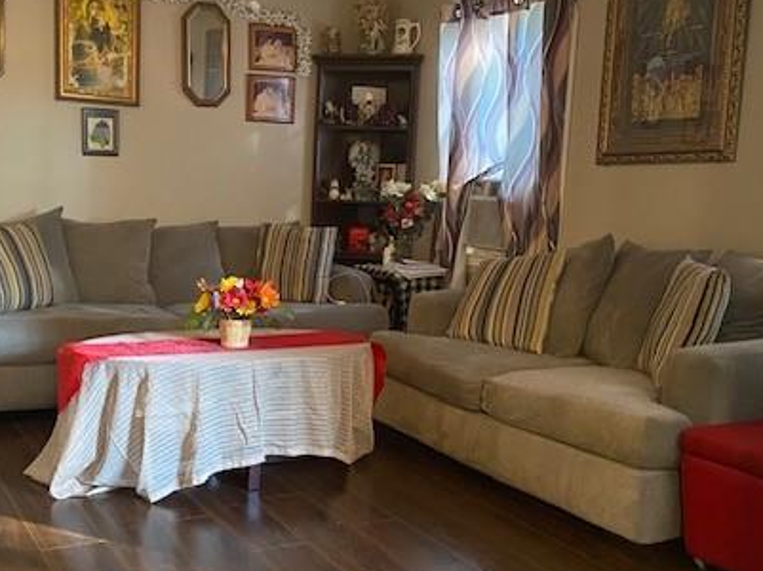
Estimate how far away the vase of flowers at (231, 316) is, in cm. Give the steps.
Edge pixels: (194, 303), (279, 303)
Actual span ~ 33.3 cm
Span in pixels = 279 - 194 = 85 px
Focal length ~ 920 px
Distance = focal length * actual span / span in pixels = 920 * 33.3 / 85 = 360.4 cm
